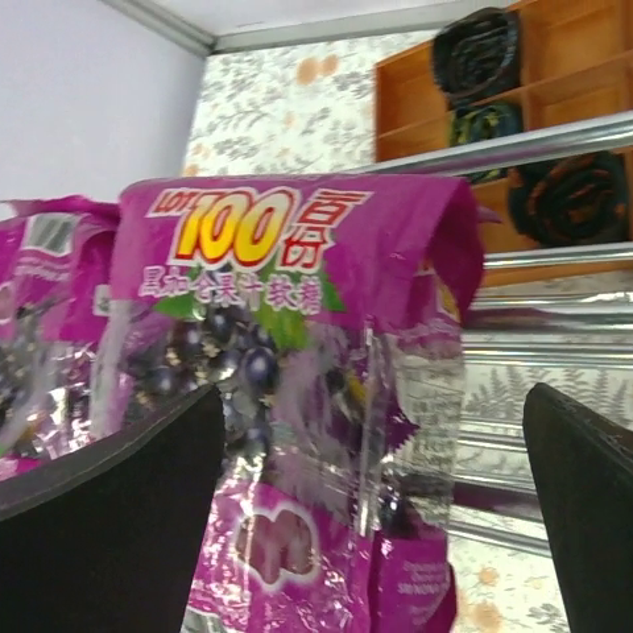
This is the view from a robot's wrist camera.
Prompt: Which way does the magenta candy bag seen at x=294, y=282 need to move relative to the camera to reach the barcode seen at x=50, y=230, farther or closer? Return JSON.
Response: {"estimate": "farther"}

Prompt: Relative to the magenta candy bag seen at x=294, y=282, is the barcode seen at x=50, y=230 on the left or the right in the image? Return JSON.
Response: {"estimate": "left"}

